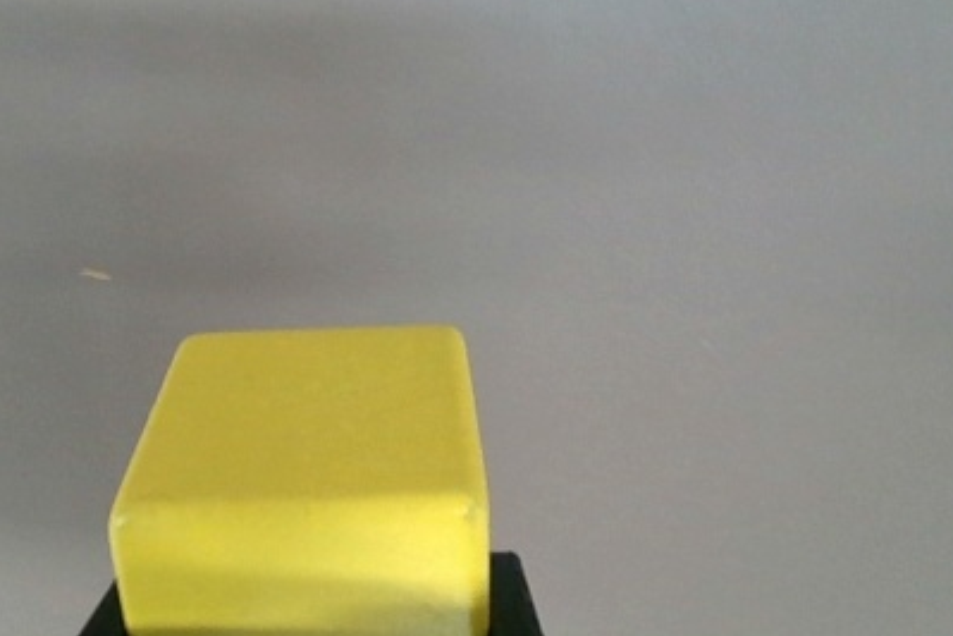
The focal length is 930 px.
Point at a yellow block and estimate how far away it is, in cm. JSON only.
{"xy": [299, 512], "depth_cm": 11.6}
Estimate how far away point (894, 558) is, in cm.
50.0
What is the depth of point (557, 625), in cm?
52.6
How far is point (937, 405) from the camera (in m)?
0.470
